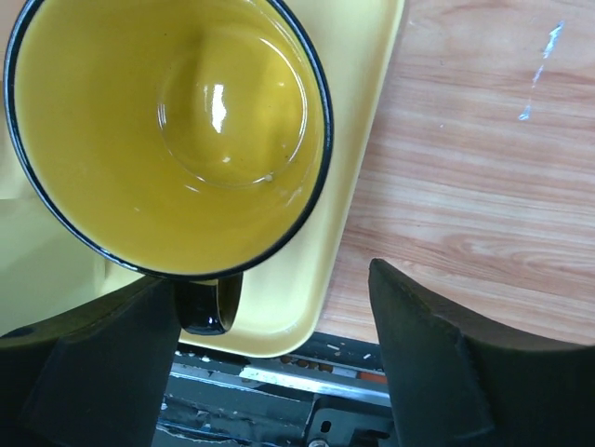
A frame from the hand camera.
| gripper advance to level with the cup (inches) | 2 |
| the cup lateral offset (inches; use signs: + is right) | -2 |
